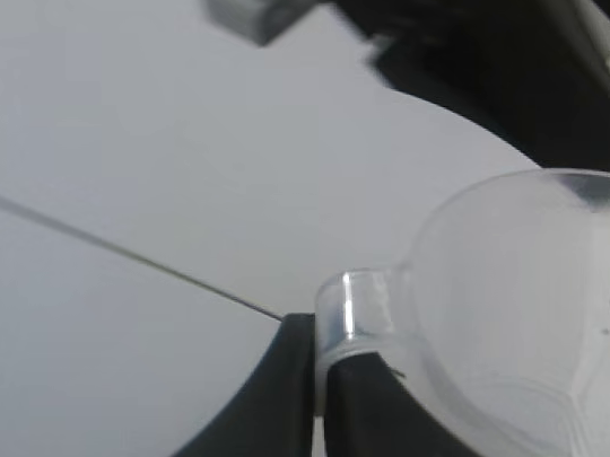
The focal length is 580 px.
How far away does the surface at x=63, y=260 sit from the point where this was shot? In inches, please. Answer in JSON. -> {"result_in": 15.3}
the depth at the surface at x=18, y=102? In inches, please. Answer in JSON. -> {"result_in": 16.7}
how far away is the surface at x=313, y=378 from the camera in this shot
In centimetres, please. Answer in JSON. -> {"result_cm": 10.0}
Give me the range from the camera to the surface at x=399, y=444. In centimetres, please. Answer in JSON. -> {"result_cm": 7.3}
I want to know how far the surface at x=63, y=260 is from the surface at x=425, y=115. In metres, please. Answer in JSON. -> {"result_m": 0.299}
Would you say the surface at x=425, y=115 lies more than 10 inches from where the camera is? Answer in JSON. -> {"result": true}
